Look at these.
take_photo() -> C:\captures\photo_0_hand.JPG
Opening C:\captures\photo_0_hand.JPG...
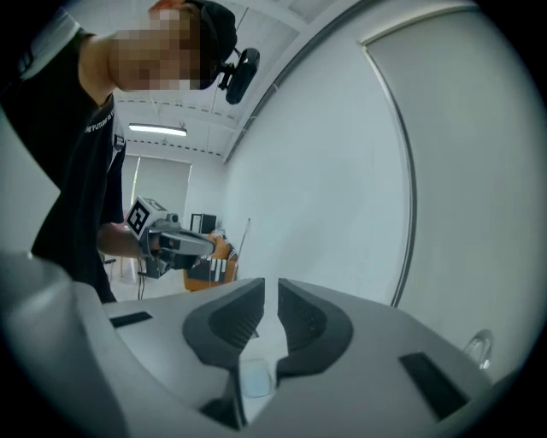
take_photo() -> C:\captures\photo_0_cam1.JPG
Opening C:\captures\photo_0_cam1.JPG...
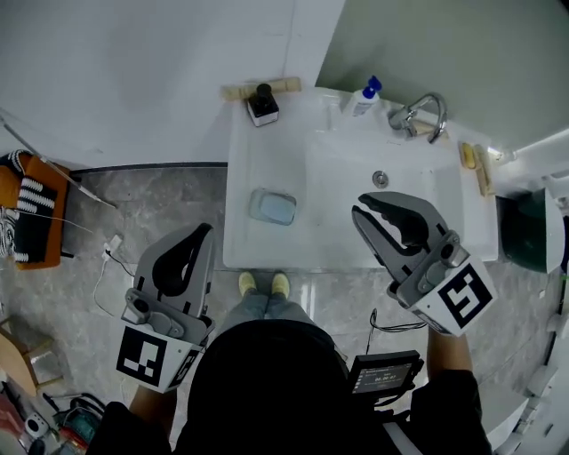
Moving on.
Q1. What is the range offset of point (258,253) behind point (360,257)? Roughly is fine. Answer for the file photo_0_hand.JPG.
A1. 0.7 m

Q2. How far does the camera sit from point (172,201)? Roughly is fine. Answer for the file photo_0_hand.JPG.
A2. 3.1 m

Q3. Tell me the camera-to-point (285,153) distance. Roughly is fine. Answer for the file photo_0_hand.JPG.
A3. 0.9 m

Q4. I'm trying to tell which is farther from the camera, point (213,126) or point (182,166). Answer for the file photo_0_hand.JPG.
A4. Point (182,166)

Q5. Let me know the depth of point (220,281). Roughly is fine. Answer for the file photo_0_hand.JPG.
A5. 1.5 m

